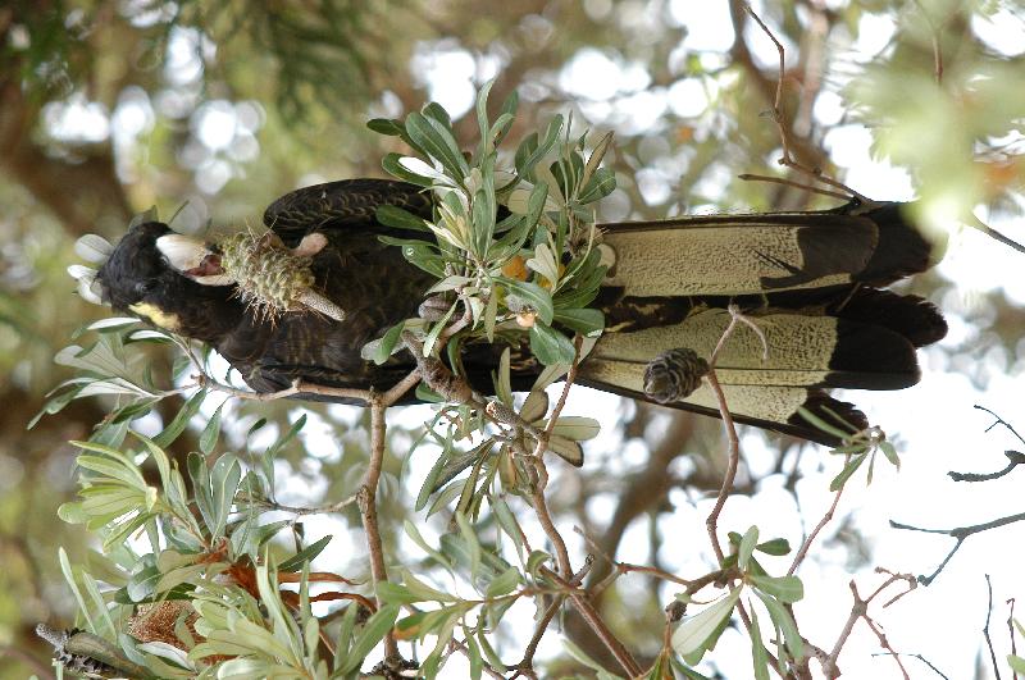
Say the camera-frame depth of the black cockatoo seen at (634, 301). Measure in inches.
48.1 in
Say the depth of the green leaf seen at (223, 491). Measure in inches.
42.9 in
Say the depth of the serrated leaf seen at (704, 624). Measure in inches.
37.7 in
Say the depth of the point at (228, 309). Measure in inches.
47.8 in
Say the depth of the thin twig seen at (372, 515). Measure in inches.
42.5 in
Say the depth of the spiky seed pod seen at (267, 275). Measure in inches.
44.6 in
